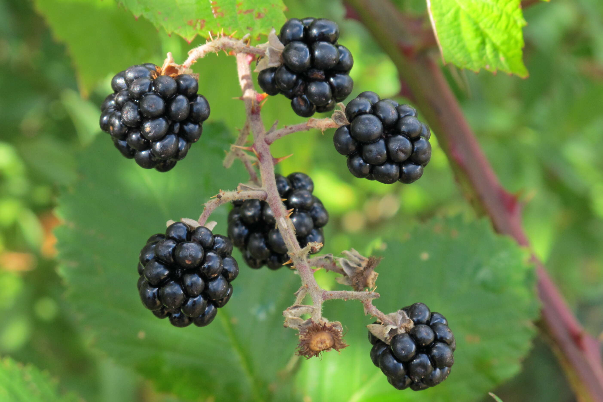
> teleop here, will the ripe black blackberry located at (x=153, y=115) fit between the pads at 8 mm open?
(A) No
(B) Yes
(A) No
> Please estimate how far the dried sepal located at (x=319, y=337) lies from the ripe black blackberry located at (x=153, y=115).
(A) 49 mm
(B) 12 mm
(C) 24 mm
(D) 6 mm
(A) 49 mm
